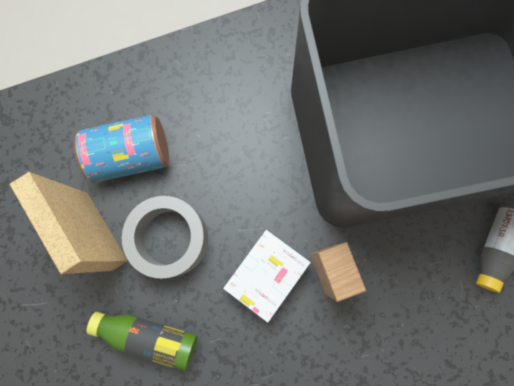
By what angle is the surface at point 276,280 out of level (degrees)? 0
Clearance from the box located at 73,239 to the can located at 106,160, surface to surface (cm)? 2.0
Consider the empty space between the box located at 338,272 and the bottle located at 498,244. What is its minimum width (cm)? 16.6
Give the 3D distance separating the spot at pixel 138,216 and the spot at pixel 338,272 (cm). 27.3
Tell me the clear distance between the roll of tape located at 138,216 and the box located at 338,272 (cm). 14.5
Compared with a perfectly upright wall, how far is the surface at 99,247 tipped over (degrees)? 0
